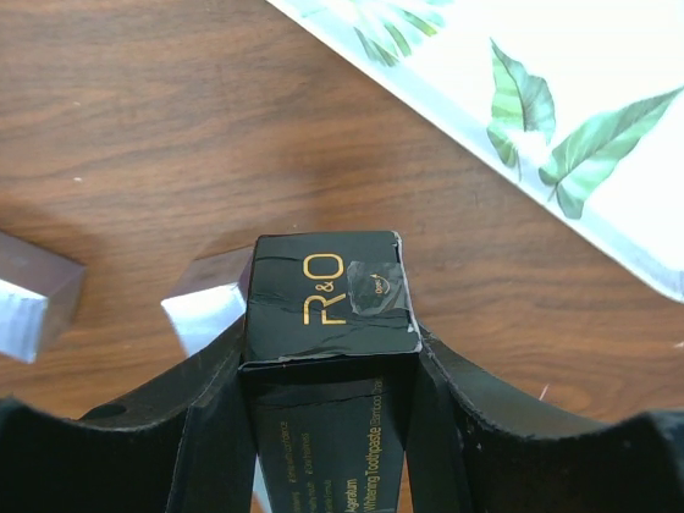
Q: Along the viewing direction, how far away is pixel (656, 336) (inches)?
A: 10.6 inches
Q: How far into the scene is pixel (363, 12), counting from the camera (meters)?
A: 0.202 meters
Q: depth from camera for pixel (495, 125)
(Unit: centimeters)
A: 21.9 centimeters
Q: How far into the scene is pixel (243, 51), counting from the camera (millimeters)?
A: 215 millimeters
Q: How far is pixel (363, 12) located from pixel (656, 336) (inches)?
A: 9.1 inches
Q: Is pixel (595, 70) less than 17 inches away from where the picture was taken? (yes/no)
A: Yes
